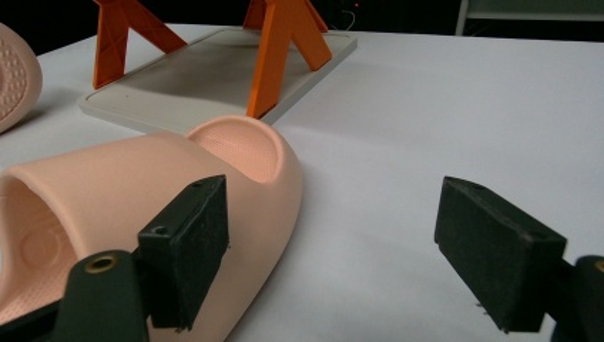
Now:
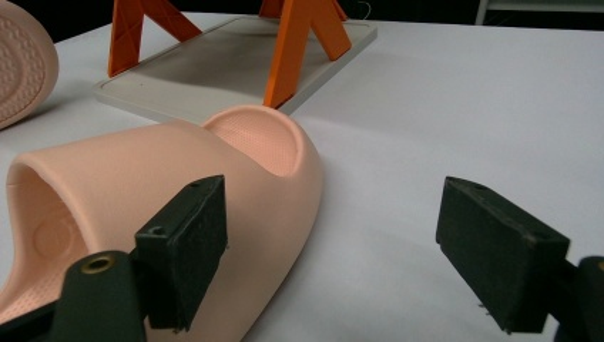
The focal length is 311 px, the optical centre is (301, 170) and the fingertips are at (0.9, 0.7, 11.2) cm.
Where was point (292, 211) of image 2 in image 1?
[273, 216]
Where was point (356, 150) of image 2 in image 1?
[337, 156]
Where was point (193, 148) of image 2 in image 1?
[177, 158]
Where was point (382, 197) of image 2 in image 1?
[363, 201]
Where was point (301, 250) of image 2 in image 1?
[282, 252]
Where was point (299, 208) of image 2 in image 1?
[280, 213]
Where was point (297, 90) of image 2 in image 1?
[279, 100]
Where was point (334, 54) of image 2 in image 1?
[315, 65]
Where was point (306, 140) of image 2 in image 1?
[287, 148]
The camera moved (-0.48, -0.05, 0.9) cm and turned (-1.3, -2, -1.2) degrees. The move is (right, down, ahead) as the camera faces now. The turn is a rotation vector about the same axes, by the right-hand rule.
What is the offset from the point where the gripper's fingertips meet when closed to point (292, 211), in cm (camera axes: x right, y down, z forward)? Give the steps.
Same point in image 1: (273, 216)
Lens distortion: small
Corrected for the turn = (273, 216) rotated by (1.3, 2, 1.2) degrees = (283, 208)
Shift in x = 283 - 292 = -9 px, too small to triangulate
Depth by eye ~ 14.5 cm
Right of the camera = (x - centre x) * depth / focal length = (292 - 301) * 14.5 / 311 = -0.4 cm
Down from the camera = (y - centre y) * depth / focal length = (211 - 170) * 14.5 / 311 = 1.9 cm
From the fingertips = (right, down, depth) - fingertips = (-0.4, 1.9, 14.5) - (0.9, 0.7, 11.2) = (-1.3, 1.2, 3.3) cm
Would closing now pinch that exact spot? no
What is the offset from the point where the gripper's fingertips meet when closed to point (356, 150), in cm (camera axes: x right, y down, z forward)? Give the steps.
Same point in image 1: (337, 156)
Lens distortion: small
Corrected for the turn = (337, 156) rotated by (1.3, 2, 1.2) degrees = (348, 150)
Shift in x = 348 - 356 = -8 px, too small to triangulate
Depth by eye ~ 21.9 cm
Right of the camera = (x - centre x) * depth / focal length = (356 - 301) * 21.9 / 311 = 3.9 cm
Down from the camera = (y - centre y) * depth / focal length = (150 - 170) * 21.9 / 311 = -1.4 cm
From the fingertips = (right, down, depth) - fingertips = (3.9, -1.4, 21.9) - (0.9, 0.7, 11.2) = (3.0, -2.1, 10.7) cm
Would closing now pinch that exact spot? no
